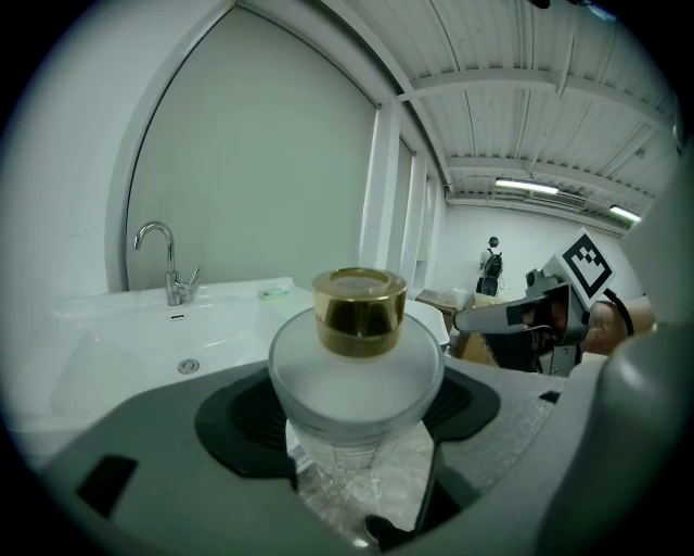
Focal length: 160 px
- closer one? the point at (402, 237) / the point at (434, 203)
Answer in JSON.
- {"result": "point at (402, 237)"}
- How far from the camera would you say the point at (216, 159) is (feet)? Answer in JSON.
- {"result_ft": 1.7}
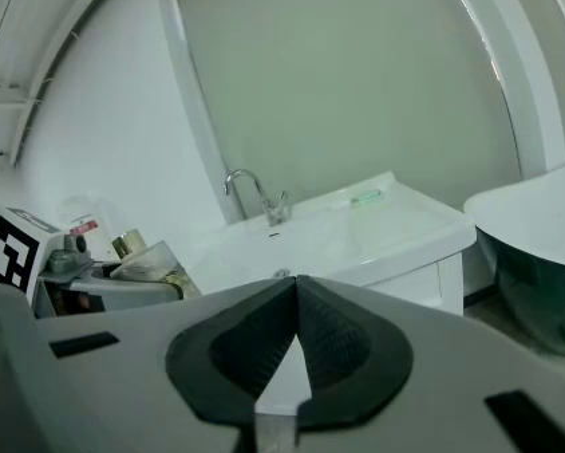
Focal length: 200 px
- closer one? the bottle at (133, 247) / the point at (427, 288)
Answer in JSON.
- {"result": "bottle at (133, 247)"}
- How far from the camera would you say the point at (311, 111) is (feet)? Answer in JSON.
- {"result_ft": 2.8}
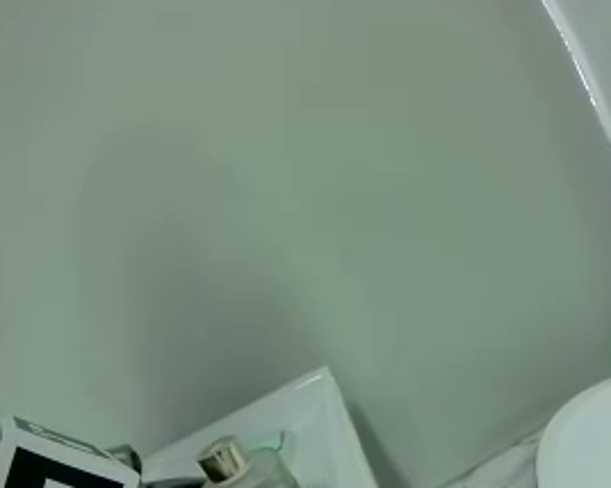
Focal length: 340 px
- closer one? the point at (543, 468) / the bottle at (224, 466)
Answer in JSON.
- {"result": "bottle at (224, 466)"}
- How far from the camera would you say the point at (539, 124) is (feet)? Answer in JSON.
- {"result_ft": 2.2}
